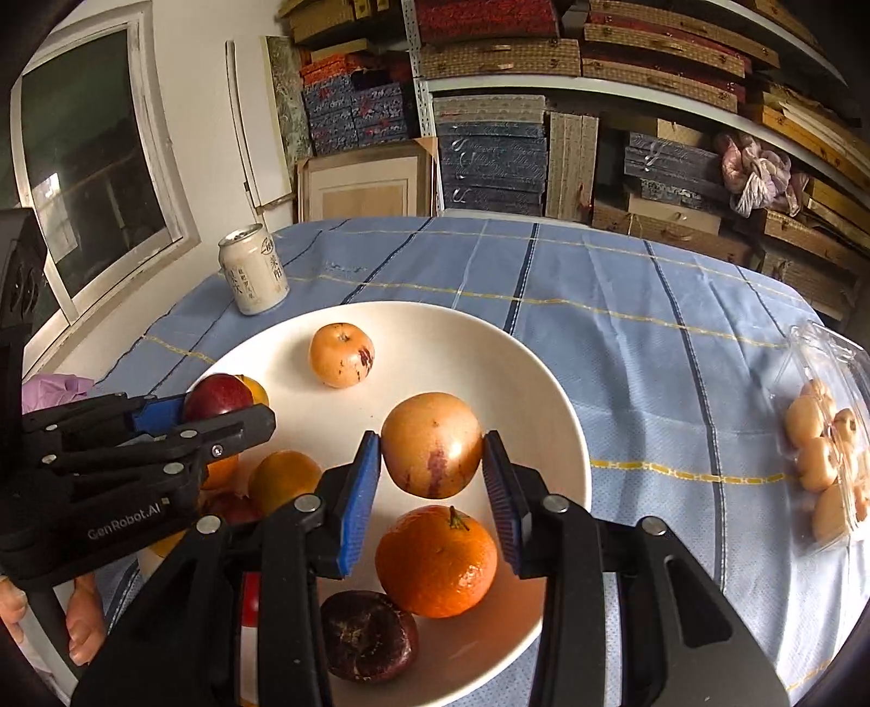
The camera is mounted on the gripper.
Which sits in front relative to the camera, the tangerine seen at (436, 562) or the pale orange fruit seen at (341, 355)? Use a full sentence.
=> Weighing the tangerine seen at (436, 562) against the pale orange fruit seen at (341, 355) for camera distance, the nearer is the tangerine.
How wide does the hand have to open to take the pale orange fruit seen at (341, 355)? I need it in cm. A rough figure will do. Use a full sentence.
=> Measured across, the pale orange fruit seen at (341, 355) comes to 4 centimeters.
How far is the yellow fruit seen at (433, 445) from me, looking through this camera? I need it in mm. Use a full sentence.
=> From the viewpoint of this photo, the yellow fruit seen at (433, 445) is 105 millimeters away.
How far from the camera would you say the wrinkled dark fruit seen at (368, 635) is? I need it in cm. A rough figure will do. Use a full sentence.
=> Measured from the camera, the wrinkled dark fruit seen at (368, 635) is 9 centimeters away.
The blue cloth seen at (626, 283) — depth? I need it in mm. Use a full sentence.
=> Along the camera's viewing axis, the blue cloth seen at (626, 283) is 304 millimeters out.
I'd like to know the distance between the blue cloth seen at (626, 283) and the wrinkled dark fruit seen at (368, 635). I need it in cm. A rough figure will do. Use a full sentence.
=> The vector from the blue cloth seen at (626, 283) to the wrinkled dark fruit seen at (368, 635) has a length of 36 centimeters.
